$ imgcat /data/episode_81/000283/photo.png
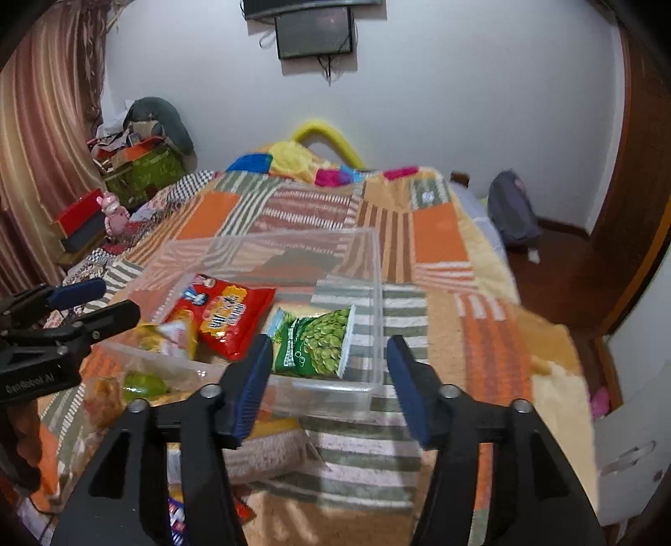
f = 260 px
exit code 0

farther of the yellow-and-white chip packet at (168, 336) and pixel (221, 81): pixel (221, 81)
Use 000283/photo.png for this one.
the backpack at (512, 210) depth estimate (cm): 110.5
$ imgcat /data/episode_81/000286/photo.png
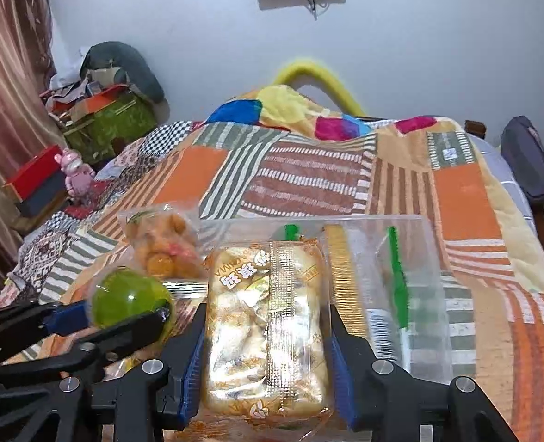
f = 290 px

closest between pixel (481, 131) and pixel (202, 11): pixel (481, 131)
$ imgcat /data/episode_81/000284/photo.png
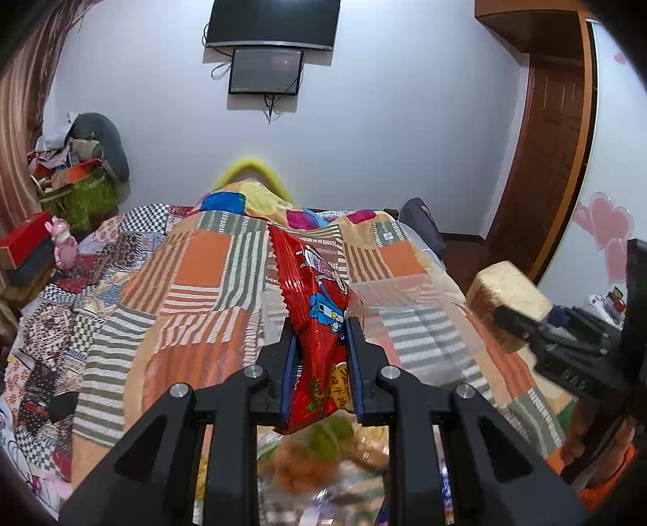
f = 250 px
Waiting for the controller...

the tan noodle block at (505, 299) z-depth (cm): 16.2
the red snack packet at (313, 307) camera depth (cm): 9.5
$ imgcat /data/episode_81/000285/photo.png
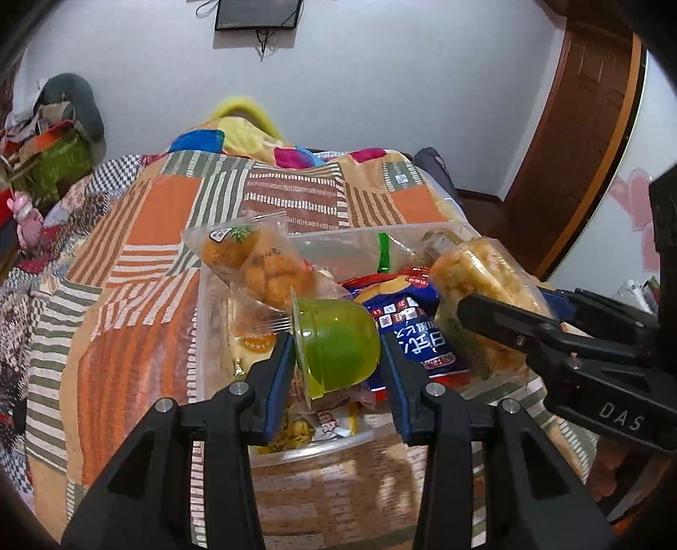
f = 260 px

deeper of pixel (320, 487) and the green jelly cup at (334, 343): pixel (320, 487)
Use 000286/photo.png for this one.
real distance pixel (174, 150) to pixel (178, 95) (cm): 110.6
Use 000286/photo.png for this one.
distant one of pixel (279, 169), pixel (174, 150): pixel (174, 150)
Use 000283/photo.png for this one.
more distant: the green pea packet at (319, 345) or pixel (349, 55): pixel (349, 55)
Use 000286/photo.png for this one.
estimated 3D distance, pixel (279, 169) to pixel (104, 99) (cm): 135.4
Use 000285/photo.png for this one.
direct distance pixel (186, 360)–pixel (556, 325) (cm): 24.8
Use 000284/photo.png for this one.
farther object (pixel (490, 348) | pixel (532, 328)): pixel (490, 348)
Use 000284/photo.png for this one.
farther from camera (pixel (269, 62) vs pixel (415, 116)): pixel (415, 116)
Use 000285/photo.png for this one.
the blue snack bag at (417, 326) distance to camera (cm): 15.3
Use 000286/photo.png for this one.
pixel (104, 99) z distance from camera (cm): 128.0
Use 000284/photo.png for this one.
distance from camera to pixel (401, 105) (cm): 131.9
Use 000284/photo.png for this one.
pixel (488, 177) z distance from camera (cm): 172.8
